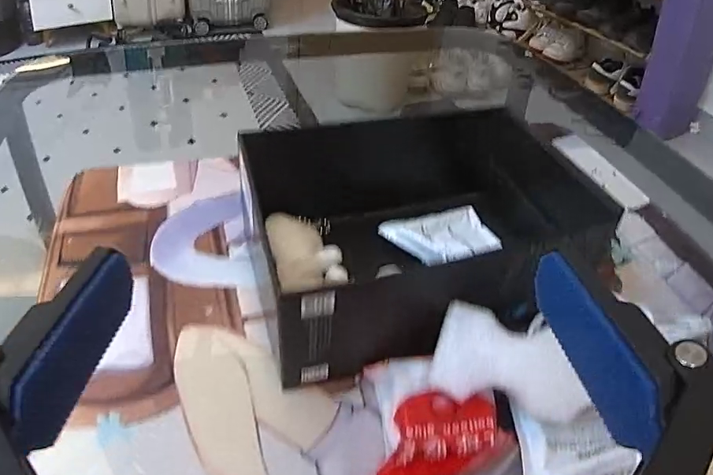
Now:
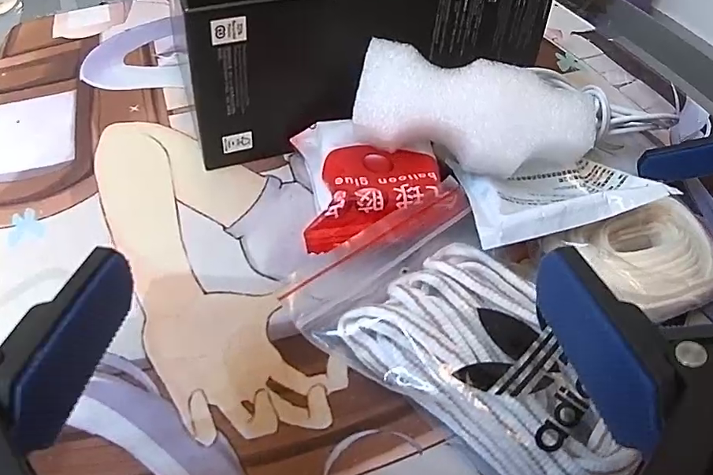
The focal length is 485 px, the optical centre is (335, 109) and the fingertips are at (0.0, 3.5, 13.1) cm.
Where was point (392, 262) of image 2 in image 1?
out of view
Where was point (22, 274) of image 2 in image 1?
out of view
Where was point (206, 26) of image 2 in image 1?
[296, 302]
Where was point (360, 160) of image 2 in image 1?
[428, 407]
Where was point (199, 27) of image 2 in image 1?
[290, 303]
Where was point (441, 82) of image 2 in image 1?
[512, 347]
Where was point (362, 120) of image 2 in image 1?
[437, 382]
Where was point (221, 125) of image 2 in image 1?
[302, 363]
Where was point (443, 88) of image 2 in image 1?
[513, 354]
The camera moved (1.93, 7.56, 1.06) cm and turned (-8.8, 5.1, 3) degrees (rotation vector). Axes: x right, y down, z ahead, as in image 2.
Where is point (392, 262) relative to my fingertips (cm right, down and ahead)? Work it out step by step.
Same point in image 1: out of view, so can't triangulate
Depth: about 15.1 cm
Right of the camera: about 1.9 cm
Down from the camera: about 5.0 cm
From the fingertips = (right, down, depth) - fingertips = (1.9, 5.0, 15.1) - (0.0, 3.5, 13.1) = (1.9, 1.5, 2.0) cm
Between the fingers? no
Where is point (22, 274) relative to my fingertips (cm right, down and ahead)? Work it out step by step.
Same point in image 1: out of view, so can't triangulate
Depth: about 14.9 cm
Right of the camera: about -12.0 cm
Down from the camera: about 6.3 cm
From the fingertips = (right, down, depth) - fingertips = (-12.0, 6.3, 14.9) - (0.0, 3.5, 13.1) = (-12.0, 2.8, 1.8) cm
Between the fingers? no
